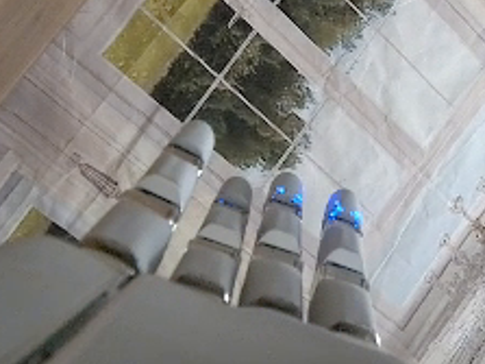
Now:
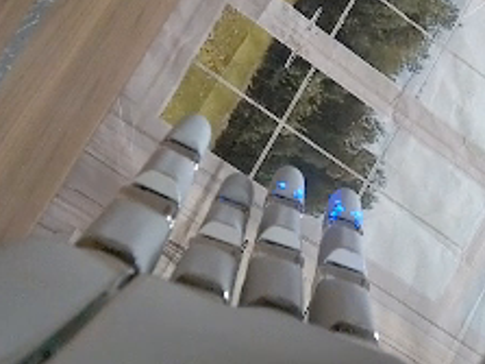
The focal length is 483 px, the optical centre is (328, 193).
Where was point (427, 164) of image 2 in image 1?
[350, 135]
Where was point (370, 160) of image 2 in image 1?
[299, 124]
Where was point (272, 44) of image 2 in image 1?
[218, 3]
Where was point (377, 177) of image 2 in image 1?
[303, 141]
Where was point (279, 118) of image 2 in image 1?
[217, 73]
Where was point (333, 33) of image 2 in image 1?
[276, 2]
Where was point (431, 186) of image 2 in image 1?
[352, 155]
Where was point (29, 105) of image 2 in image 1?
out of view
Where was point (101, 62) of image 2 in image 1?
out of view
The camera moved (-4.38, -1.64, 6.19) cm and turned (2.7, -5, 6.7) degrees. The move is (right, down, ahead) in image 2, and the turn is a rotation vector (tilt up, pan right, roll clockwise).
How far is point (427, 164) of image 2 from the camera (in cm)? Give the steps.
Same point in image 1: (350, 135)
Lens distortion: small
With the camera's turn undone = (350, 135) rotated by (-2.7, 5, -6.7) degrees = (387, 153)
Parallax in x = 387 - 427 = -40 px
Pixels from centre = 387 - 328 = 59 px
Depth = (focal length * move right - pixels from centre * move ahead) / parallax = (483 * (-4.38) - 59 * 6.19) / (-40) = (-2115.54 - 365.21) / (-40) = -2480.75 / (-40) = 62.0 cm
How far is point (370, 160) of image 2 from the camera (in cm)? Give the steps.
Same point in image 1: (299, 124)
Lens distortion: small, but non-square pixels can throw off triangulation
Depth by eye: about 61.4 cm
